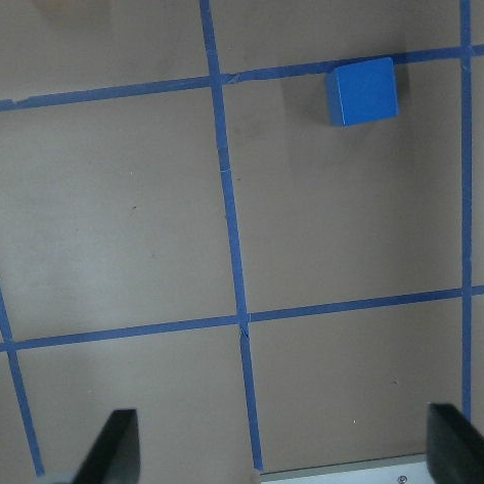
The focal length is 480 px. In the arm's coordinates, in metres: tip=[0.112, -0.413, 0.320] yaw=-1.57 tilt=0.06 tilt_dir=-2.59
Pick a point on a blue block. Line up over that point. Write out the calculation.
Blue block: pixel (361, 91)
Where the gripper would land: (247, 251)
Error right in the picture ≈ 0.099 m
Error up in the picture ≈ 0.145 m
Picture right, in the arm's axes = (cos(yaw), sin(yaw)) = (cos(-1.57), sin(-1.57)) = (0.001, -1.000)
Picture up, in the arm's axes = (-sin(yaw), cos(yaw)) = (1.000, 0.001)
Move = error right × picture right + error up × picture up = 0.099 × (0.001, -1.000) + 0.145 × (1.000, 0.001) = (0.145, -0.099) m
Target = tip + move = (0.112, -0.413) + (0.145, -0.099) = (0.257, -0.512) m
Length of the move = √(0.145² + (-0.099)²) = 0.176 m
Lined up to begin with (within 0.02 m)? 0.176 ≥ 0.02, so no
